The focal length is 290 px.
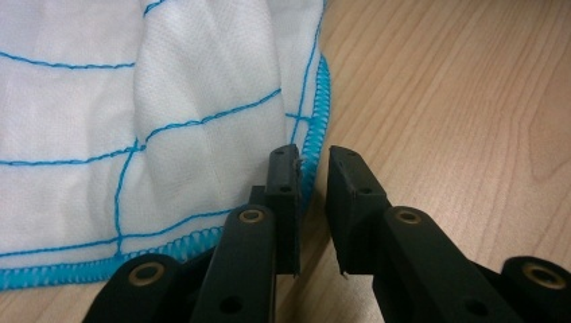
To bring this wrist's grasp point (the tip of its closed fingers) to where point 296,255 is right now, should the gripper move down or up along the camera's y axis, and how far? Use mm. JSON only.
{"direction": "down", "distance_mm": 17}

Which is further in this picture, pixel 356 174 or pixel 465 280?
pixel 356 174

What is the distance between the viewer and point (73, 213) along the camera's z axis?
109 mm

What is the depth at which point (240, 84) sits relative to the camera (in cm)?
9.6

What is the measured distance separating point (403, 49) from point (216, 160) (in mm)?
105

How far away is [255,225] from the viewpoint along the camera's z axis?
0.07 metres

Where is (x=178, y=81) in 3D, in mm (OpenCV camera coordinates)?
(-35, -26, 94)

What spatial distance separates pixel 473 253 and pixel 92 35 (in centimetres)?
19.0

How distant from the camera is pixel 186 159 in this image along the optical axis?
3.66 inches

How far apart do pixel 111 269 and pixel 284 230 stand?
6.8 centimetres

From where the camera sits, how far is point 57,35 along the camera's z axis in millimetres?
140

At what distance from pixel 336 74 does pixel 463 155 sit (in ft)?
0.21

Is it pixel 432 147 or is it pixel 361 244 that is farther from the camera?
pixel 432 147

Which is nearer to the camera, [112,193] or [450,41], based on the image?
[112,193]

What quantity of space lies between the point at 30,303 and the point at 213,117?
0.09 metres

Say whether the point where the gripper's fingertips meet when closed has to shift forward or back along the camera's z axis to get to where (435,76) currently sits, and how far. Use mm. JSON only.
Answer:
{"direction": "forward", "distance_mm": 20}

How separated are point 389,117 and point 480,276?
0.08m

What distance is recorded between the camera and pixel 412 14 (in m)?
0.15

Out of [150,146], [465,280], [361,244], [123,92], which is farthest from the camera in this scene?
[123,92]

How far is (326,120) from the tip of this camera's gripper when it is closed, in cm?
2.7

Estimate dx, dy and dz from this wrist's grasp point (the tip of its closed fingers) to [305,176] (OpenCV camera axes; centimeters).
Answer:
(-0.3, -0.2, -1.4)

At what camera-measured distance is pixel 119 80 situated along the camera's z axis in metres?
0.13

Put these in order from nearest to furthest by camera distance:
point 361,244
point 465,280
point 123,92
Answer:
point 465,280 < point 361,244 < point 123,92

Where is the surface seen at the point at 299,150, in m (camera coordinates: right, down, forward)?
(0.005, -0.004, 0.103)

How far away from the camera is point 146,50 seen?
0.09 m

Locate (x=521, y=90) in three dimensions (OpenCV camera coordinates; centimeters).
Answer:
(10.6, -3.2, 13.0)

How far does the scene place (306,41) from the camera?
0.13 m
